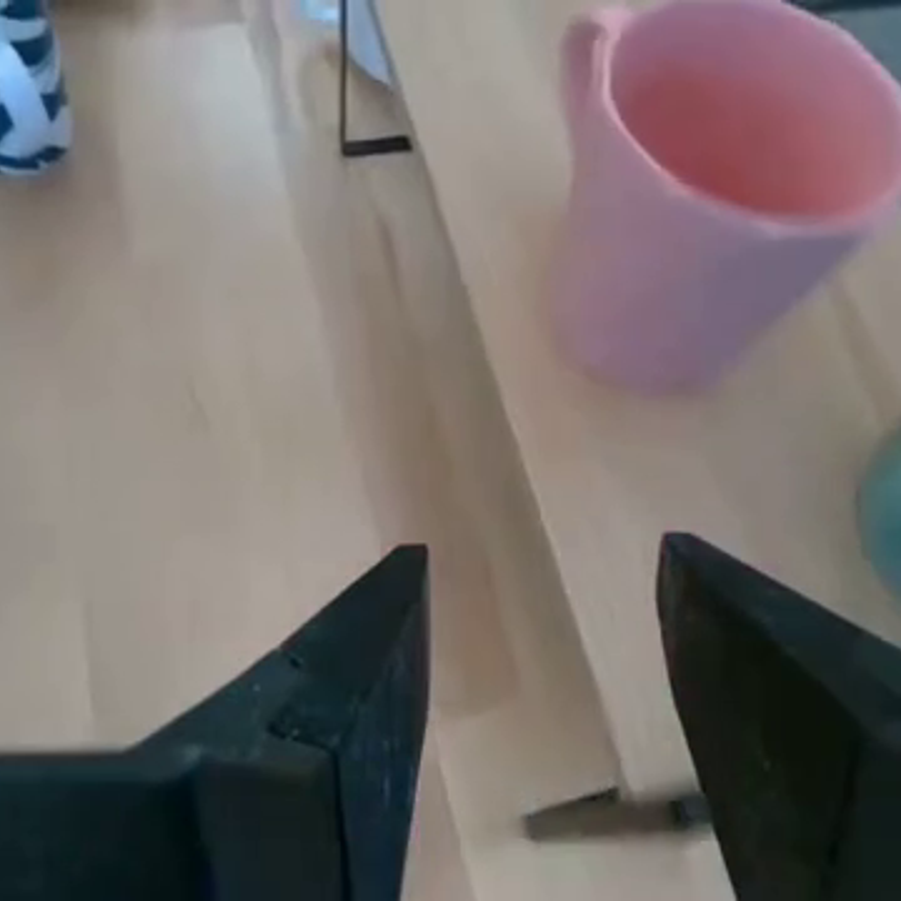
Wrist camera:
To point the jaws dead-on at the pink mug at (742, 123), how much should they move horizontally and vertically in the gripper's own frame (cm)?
7.4 centimeters to the right, then 6.2 centimeters up
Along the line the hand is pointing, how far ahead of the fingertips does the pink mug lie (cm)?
approx. 16.8 centimeters
